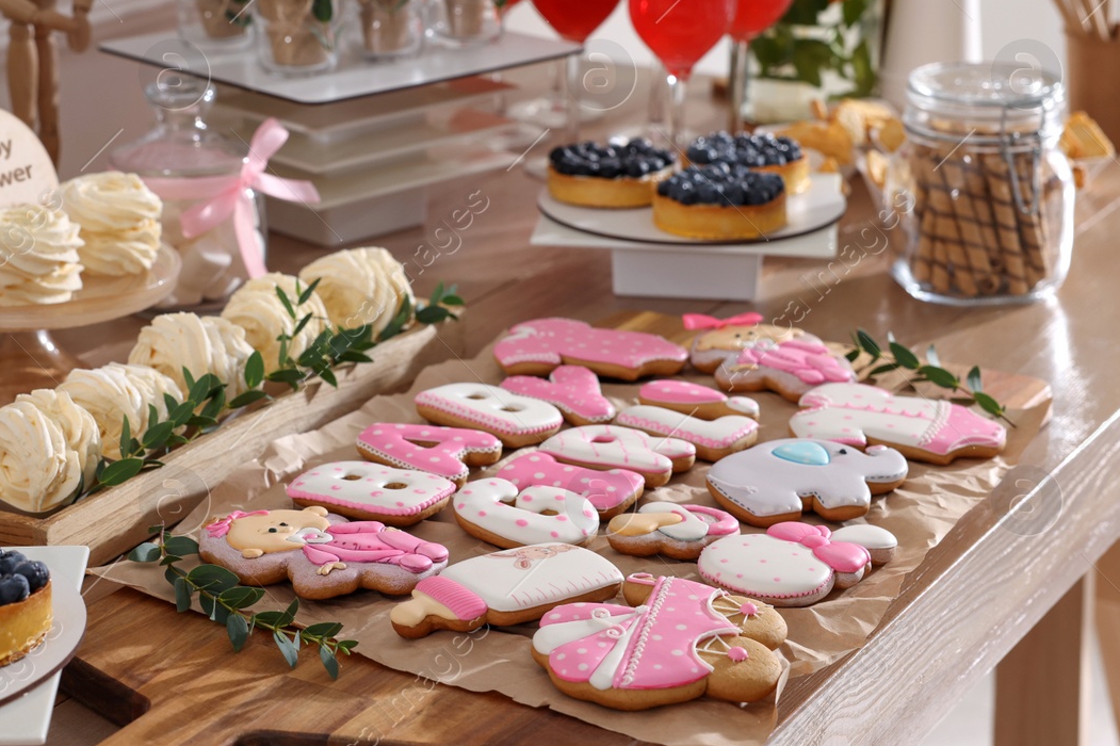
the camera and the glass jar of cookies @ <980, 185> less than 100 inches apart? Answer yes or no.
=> Yes.
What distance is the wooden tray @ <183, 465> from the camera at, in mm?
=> 1230 millimetres.
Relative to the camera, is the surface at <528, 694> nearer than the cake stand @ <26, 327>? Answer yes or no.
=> Yes.
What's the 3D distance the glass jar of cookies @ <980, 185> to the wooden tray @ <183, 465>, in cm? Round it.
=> 56 centimetres.
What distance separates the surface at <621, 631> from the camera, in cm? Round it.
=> 108 centimetres.
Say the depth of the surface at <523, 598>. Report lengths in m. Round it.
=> 1.11 metres.
